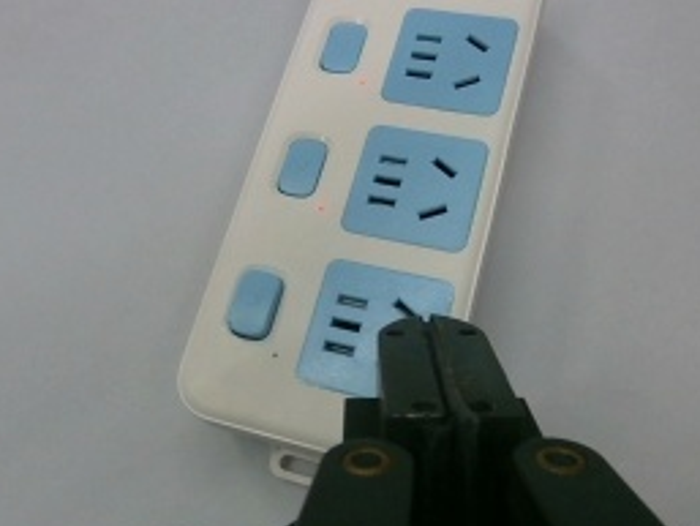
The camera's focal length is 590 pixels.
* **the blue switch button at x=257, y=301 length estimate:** 2cm
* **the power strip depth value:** 16cm
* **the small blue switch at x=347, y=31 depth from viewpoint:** 18cm
